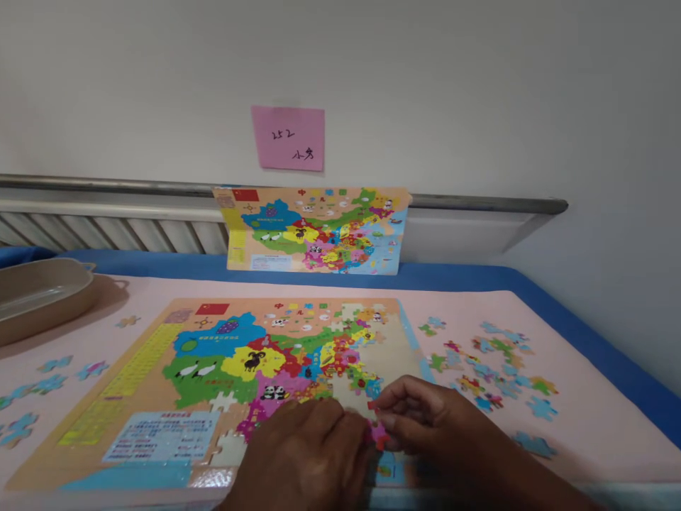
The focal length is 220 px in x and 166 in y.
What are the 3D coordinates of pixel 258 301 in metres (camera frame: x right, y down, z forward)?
(-0.165, 0.124, 0.445)

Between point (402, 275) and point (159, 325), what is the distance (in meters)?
0.52

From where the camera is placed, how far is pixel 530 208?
0.51 meters

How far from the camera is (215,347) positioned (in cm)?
34.3

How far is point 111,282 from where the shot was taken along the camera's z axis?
19.38 inches

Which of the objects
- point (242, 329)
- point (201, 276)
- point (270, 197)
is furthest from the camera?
point (201, 276)

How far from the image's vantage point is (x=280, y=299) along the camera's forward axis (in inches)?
17.84

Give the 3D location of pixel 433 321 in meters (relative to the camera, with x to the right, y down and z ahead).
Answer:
(0.171, 0.161, 0.416)

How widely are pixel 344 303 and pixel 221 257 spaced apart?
0.40 m

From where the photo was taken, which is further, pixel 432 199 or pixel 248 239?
pixel 248 239

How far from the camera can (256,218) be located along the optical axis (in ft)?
1.70

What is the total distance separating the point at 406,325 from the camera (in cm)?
40.6

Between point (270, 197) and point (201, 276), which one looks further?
point (201, 276)

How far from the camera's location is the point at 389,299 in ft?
1.52

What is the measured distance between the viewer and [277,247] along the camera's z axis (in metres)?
0.56

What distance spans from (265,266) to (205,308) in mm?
183

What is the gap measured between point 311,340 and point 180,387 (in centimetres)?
18.9

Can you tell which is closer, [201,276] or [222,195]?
[222,195]

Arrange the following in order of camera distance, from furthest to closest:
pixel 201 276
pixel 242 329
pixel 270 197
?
pixel 201 276 → pixel 270 197 → pixel 242 329

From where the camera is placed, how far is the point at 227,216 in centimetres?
52.0

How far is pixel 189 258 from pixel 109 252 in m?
0.26

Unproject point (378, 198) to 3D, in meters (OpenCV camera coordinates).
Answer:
(0.081, -0.162, 0.483)

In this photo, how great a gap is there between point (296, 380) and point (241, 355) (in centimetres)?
9.7
